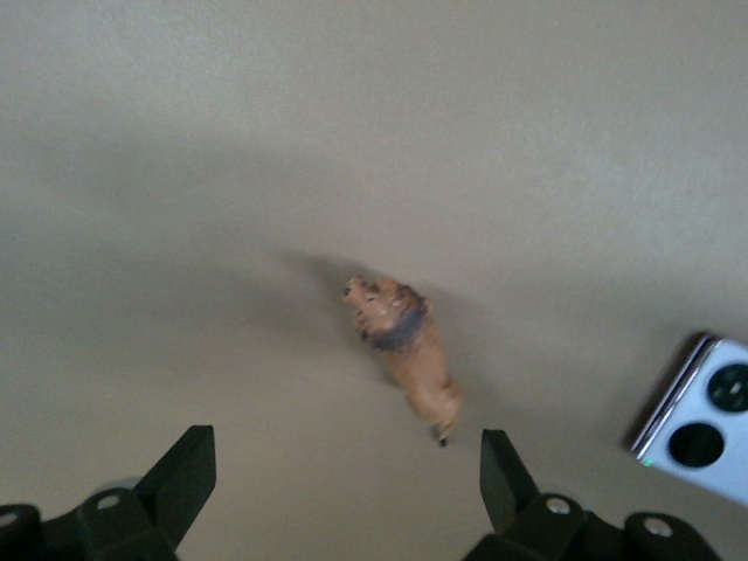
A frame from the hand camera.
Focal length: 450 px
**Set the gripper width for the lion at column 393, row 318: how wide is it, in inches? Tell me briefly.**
About 1.2 inches.

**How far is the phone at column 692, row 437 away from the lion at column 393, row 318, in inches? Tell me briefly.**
Somewhere around 8.1 inches.

